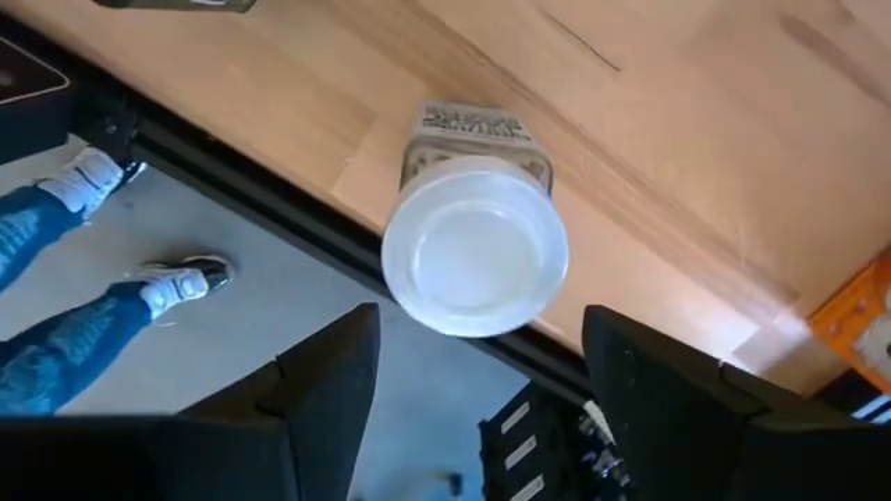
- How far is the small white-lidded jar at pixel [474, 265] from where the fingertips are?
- 15 mm
